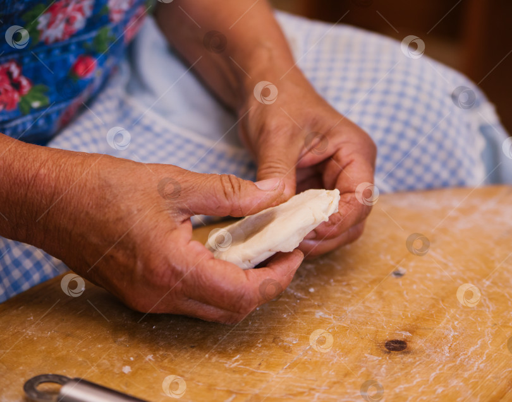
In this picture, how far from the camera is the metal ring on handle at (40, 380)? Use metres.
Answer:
roughly 0.411 metres
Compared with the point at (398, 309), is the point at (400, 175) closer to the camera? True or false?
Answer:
false
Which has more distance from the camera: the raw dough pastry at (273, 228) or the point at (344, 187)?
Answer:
the point at (344, 187)
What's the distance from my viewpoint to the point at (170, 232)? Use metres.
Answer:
roughly 0.438 metres
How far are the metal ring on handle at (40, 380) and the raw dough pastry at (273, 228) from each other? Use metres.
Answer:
roughly 0.156 metres
